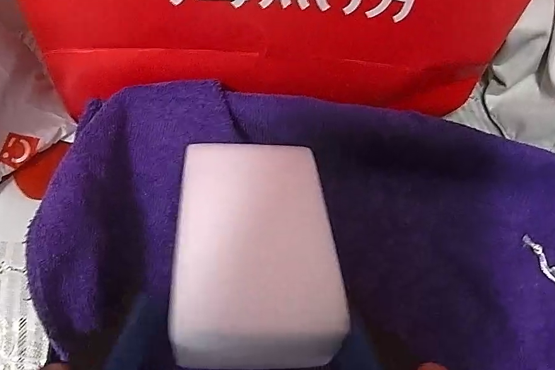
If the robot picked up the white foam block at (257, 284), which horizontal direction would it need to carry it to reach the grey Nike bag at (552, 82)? Right.
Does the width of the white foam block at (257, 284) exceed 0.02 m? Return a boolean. True
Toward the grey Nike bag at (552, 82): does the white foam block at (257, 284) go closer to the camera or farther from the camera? Farther.
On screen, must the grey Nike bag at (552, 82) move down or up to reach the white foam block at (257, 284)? Down.
